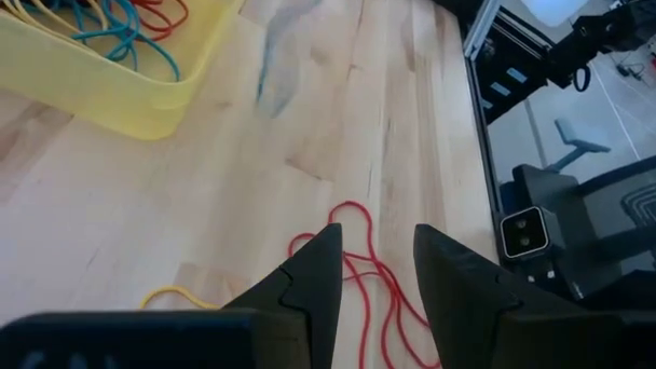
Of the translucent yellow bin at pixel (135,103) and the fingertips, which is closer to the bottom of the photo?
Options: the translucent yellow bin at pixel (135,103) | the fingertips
the fingertips
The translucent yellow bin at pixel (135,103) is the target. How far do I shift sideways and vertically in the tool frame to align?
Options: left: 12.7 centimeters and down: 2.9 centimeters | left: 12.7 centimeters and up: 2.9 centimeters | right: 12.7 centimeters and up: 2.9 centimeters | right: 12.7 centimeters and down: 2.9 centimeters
left: 12.7 centimeters and up: 2.9 centimeters
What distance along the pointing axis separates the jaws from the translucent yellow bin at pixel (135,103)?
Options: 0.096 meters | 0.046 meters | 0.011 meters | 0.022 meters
0.096 meters
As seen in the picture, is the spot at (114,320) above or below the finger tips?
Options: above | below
below
